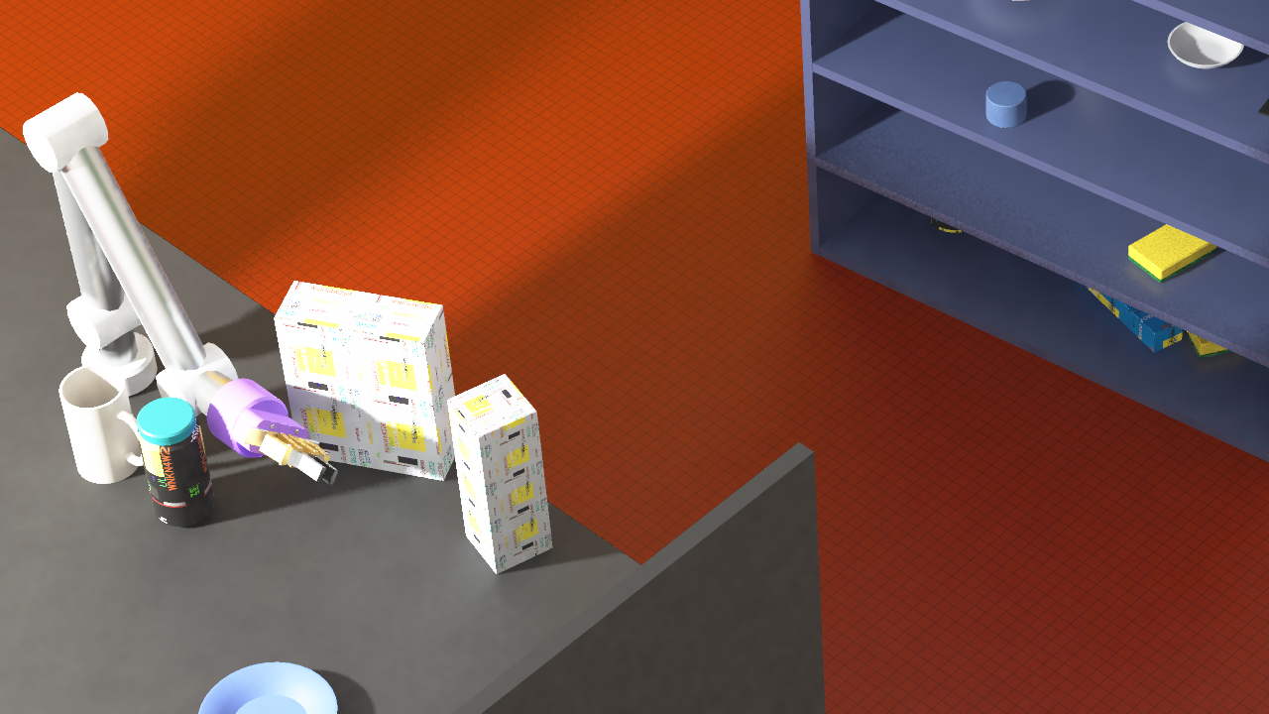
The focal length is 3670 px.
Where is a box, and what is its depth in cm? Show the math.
Position in the image: (369, 377)
Edges: (282, 366), (454, 394)
Size in the image = √((454 − 282)² + (394 − 366)²) = 174 px
True size ≈ 18.4 cm
Distance from the camera = focal length × true size ÷ size in the image = 3670 × 18.4 ÷ 174 = 388.1 cm
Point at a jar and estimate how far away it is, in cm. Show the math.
Position in the image: (174, 462)
Edges: (145, 468), (205, 455)
Size in the image = √((205 − 145)² + (468 − 455)²) = 61 px
True size ≈ 6.4 cm
Distance from the camera = focal length × true size ÷ size in the image = 3670 × 6.4 ÷ 61 = 385.0 cm
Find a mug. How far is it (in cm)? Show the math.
Position in the image: (100, 423)
Edges: (87, 365), (115, 481)
Size in the image = √((115 − 87)² + (481 − 365)²) = 119 px
True size ≈ 13.0 cm
Distance from the camera = focal length × true size ÷ size in the image = 3670 × 13.0 ÷ 119 = 400.9 cm
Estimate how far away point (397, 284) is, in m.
5.474
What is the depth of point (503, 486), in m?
3.773
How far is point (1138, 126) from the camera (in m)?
5.060
